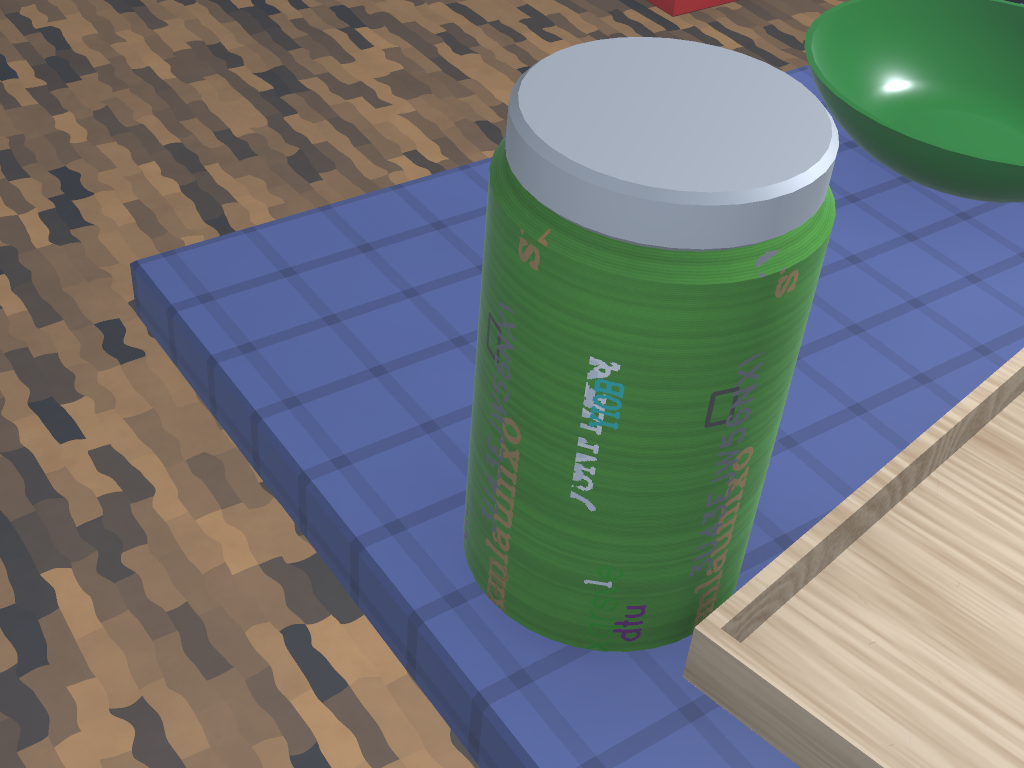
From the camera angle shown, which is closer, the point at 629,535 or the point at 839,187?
the point at 629,535

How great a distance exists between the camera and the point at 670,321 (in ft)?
0.979

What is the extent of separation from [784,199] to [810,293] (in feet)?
0.118

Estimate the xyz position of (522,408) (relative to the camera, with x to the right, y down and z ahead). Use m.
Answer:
(0.003, 0.006, 0.331)

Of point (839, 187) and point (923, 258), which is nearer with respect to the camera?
point (923, 258)

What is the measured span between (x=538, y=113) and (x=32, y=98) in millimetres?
1873

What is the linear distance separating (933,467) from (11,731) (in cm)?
96.7

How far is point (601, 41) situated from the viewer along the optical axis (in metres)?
0.334

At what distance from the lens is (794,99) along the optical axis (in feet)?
1.043

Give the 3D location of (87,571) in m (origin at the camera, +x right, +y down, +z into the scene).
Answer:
(-0.411, 0.182, 1.313)

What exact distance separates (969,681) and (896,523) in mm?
60

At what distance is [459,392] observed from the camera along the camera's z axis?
18.09 inches

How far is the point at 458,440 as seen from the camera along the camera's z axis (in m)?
0.441

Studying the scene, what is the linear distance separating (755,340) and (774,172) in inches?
1.56

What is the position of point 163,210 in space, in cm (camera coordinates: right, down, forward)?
(-46.2, -23.0, 179.8)

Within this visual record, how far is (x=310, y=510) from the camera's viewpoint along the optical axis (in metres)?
0.426

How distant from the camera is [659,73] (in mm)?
323

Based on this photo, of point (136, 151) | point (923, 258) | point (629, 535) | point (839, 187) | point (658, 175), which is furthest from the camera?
point (136, 151)

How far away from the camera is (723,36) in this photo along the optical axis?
233.1 cm

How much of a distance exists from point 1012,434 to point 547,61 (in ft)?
0.747

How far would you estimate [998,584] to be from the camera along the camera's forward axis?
402 mm

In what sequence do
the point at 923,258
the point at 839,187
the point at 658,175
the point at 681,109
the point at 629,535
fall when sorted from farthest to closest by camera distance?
1. the point at 839,187
2. the point at 923,258
3. the point at 629,535
4. the point at 681,109
5. the point at 658,175
